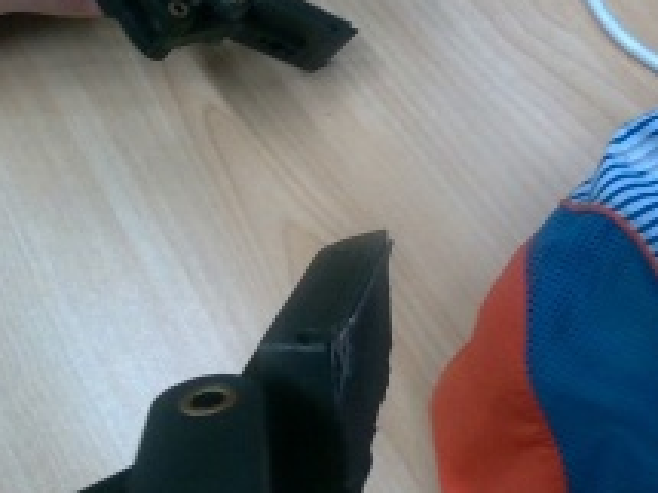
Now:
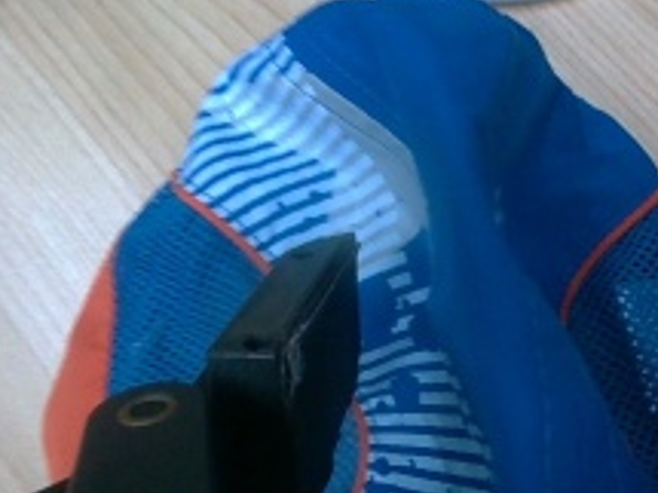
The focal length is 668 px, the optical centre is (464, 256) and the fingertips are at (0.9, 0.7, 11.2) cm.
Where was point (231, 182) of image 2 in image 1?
[640, 203]
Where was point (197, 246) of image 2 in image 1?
[608, 250]
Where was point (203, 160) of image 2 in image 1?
[616, 187]
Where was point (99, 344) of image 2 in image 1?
[512, 323]
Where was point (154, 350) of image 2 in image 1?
[559, 330]
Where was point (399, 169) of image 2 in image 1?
out of view
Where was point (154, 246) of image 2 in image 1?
[568, 249]
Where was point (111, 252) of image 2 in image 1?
[521, 254]
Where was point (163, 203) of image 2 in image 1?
[573, 219]
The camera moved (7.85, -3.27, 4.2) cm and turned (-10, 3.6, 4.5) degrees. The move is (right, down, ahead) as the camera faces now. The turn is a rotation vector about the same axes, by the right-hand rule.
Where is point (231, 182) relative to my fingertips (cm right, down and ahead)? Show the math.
Same point in image 1: (640, 203)
Lens distortion: small
Without the rotation = (640, 203) rotated by (10, -3.6, -4.5) degrees = (591, 72)
Disparity in x = 591 − 231 = 360 px
Pixels from centre = 591 − 464 = 127 px
Depth = (focal length × move right − pixels from centre × move ahead) ÷ disparity = (668 × 7.85 − 127 × 4.2) ÷ 360 = (5243.8 − 533.4) ÷ 360 = 4710.4 ÷ 360 = 13.1 cm
Right of the camera = (x − centre x) × depth ÷ focal length = (231 − 464) × 13.1 ÷ 668 = -4.6 cm
Down from the camera = (y − centre y) × depth ÷ focal length = (182 − 256) × 13.1 ÷ 668 = -1.5 cm
Offset = (right, down, depth) − fingertips = (-4.6, -1.5, 13.1) − (0.9, 0.7, 11.2) = (-5.5, -2.2, 1.9) cm
Between the fingers? no
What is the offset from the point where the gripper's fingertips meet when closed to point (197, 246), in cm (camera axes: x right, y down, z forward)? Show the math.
Same point in image 1: (608, 250)
Lens distortion: small
Without the rotation = (608, 250) rotated by (10, -3.6, -4.5) degrees = (561, 123)
Disparity in x = 561 − 197 = 364 px
Pixels from centre = 561 − 464 = 97 px
Depth = (focal length × move right − pixels from centre × move ahead) ÷ disparity = (668 × 7.85 − 97 × 4.2) ÷ 364 = (5243.8 − 407.4) ÷ 364 = 4836.4 ÷ 364 = 13.3 cm
Right of the camera = (x − centre x) × depth ÷ focal length = (197 − 464) × 13.3 ÷ 668 = -5.3 cm
Down from the camera = (y − centre y) × depth ÷ focal length = (246 − 256) × 13.3 ÷ 668 = -0.2 cm
Offset = (right, down, depth) − fingertips = (-5.3, -0.2, 13.3) − (0.9, 0.7, 11.2) = (-6.2, -0.9, 2.1) cm
Between the fingers? no
